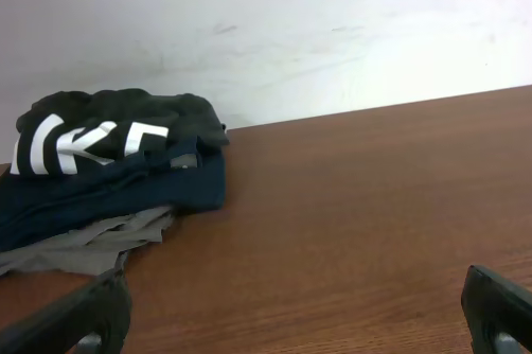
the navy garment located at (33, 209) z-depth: 343 mm
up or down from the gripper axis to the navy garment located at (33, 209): Down
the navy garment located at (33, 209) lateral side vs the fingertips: Left
